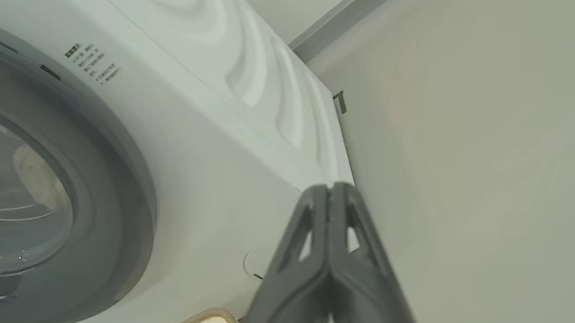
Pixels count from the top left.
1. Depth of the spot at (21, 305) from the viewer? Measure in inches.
26.0
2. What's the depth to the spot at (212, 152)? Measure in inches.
20.9
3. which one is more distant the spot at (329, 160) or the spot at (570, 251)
spot at (329, 160)
